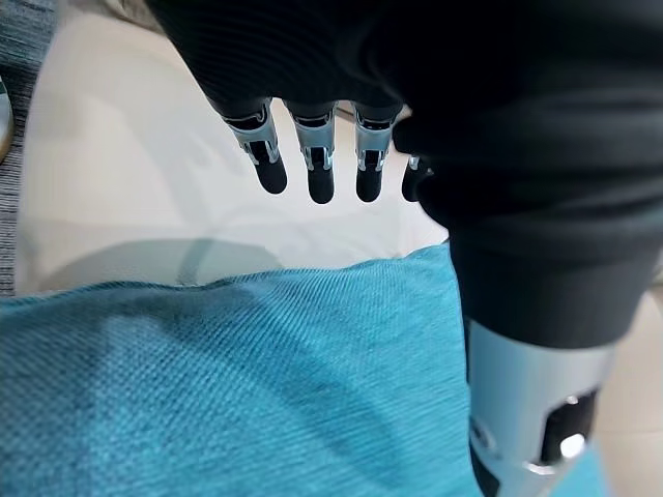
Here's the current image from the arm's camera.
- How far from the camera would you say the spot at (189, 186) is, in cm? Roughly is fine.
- Somewhere near 24 centimetres.
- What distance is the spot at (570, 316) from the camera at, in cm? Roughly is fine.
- 6 centimetres from the camera.
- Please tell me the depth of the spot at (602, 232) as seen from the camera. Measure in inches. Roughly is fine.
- Estimated at 2 inches.
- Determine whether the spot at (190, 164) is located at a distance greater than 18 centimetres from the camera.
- Yep.
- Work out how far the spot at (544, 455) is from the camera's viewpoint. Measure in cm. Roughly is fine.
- Estimated at 7 centimetres.
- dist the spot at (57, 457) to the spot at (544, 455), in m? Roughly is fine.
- Best guess: 0.14 metres.
